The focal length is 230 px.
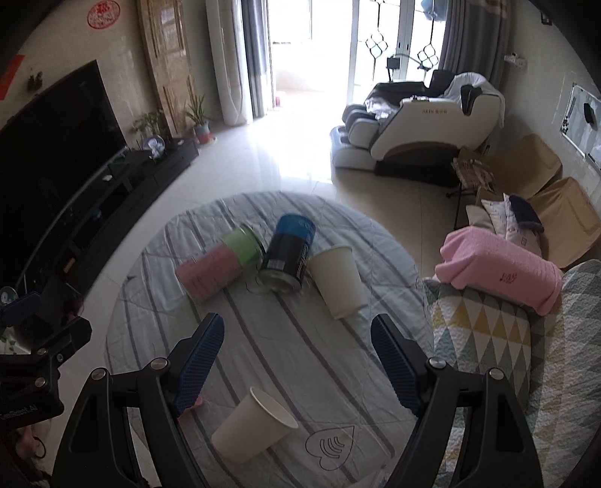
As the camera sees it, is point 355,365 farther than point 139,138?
No

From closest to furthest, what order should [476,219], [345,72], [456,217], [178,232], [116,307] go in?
1. [116,307]
2. [178,232]
3. [476,219]
4. [456,217]
5. [345,72]

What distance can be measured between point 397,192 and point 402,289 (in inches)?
58.51

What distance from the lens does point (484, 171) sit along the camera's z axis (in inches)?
46.94

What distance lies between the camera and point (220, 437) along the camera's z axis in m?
0.193

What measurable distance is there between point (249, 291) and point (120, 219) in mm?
1534

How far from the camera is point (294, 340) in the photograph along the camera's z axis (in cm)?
31.3

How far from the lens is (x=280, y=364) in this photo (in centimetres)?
29.3

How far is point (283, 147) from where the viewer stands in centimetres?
196.2

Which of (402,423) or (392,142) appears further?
(392,142)

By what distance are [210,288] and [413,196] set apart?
1698 mm

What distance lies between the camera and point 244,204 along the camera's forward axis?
470mm

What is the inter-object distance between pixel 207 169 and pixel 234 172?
278 millimetres

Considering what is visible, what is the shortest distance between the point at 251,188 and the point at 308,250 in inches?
55.15

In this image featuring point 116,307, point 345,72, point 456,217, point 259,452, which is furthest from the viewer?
point 345,72

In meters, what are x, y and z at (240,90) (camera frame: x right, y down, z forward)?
(-0.609, -1.825, 1.994)

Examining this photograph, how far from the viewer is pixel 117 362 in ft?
0.903

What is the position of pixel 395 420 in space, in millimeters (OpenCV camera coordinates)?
(135, 222, 237)

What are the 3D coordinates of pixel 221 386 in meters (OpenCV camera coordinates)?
(-0.103, 0.179, 0.273)

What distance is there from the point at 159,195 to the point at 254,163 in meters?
0.843

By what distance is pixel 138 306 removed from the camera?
33.7 centimetres

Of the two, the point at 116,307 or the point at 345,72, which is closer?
the point at 116,307

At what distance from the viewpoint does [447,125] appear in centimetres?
116.1
